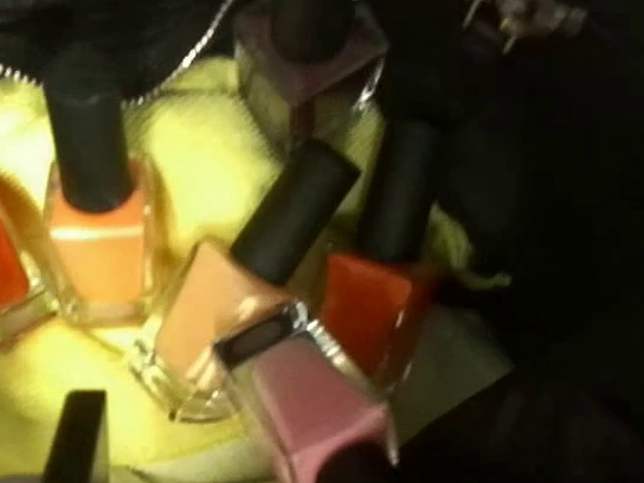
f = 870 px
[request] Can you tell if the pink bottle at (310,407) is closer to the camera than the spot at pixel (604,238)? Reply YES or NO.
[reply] YES.
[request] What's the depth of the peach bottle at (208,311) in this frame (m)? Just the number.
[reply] 0.222
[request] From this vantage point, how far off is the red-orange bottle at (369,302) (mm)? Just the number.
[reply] 230
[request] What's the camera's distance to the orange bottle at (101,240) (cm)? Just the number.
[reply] 20.3
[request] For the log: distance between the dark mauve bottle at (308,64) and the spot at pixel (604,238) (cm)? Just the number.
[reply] 8.0
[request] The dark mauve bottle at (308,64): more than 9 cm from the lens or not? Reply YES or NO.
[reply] YES.
